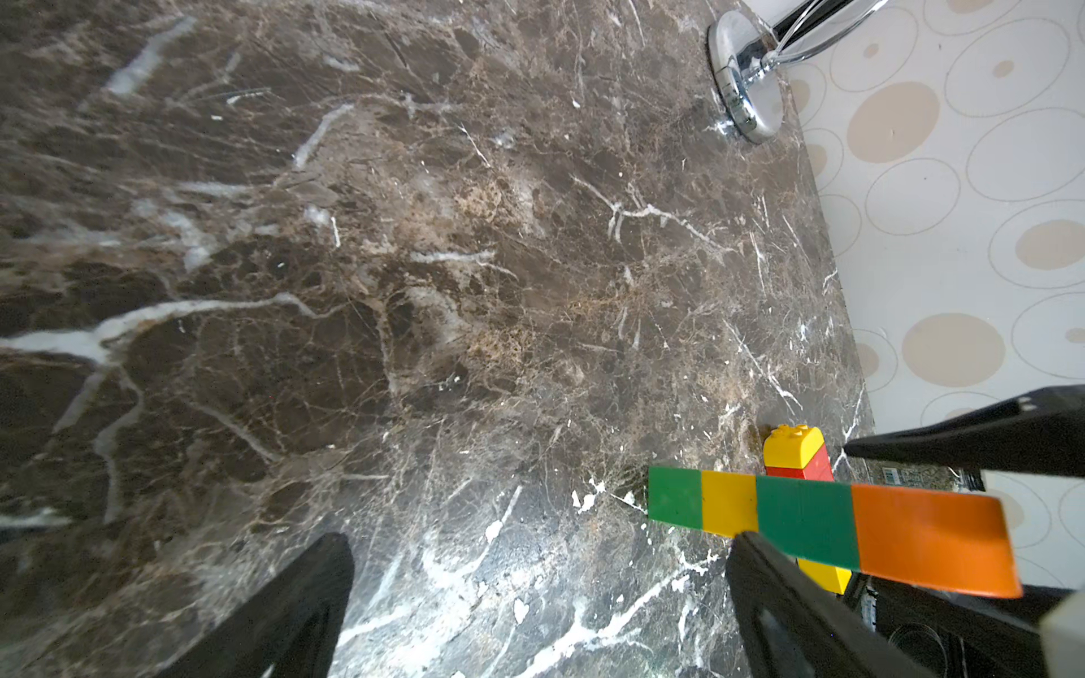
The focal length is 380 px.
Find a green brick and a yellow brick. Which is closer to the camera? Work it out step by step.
Green brick: pixel (672, 483), depth ≈ 23.4 cm
Yellow brick: pixel (729, 490), depth ≈ 20.2 cm
Compare the depths: 20.2 < 23.4
Closer to the camera: yellow brick
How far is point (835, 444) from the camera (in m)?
0.473
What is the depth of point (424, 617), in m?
0.158
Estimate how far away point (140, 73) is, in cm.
13.2
